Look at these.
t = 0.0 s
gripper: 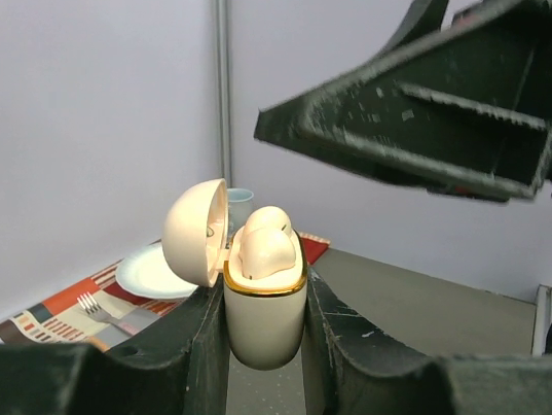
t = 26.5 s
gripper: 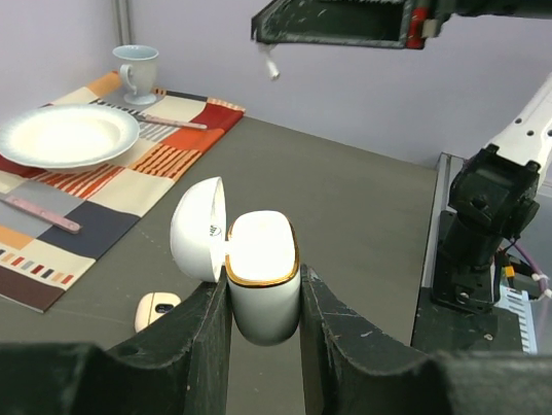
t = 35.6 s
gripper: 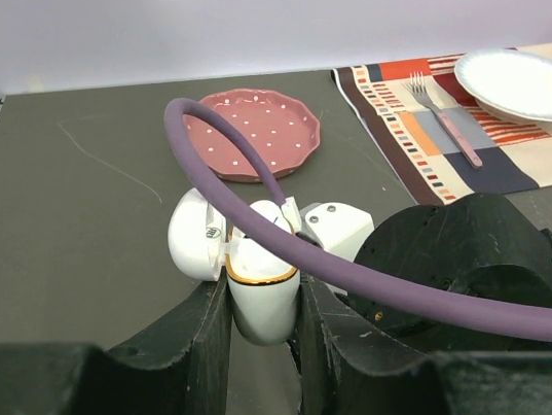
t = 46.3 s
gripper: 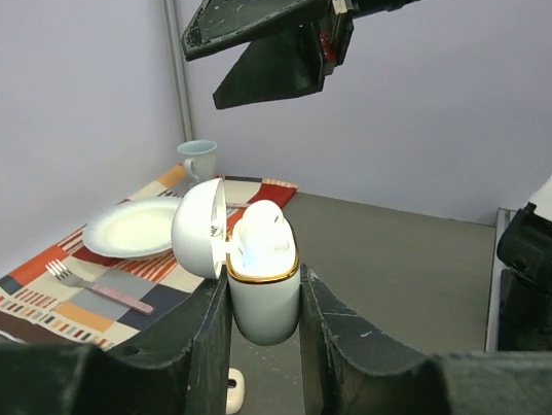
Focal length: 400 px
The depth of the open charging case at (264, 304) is 0.11 meters.
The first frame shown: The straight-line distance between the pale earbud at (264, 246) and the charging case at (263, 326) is 0.02 meters.
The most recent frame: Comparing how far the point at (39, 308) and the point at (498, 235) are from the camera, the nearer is the point at (39, 308).
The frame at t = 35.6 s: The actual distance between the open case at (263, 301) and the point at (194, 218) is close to 0.03 meters.
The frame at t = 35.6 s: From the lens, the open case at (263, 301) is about 0.12 meters away.
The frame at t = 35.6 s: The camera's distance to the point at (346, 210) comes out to 0.27 meters.
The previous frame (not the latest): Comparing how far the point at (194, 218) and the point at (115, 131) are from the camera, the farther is the point at (115, 131).
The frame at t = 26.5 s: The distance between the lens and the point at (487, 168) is 0.45 meters.
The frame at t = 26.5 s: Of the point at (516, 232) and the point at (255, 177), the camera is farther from the point at (255, 177).
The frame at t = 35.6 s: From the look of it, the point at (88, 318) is 0.38 meters from the camera.
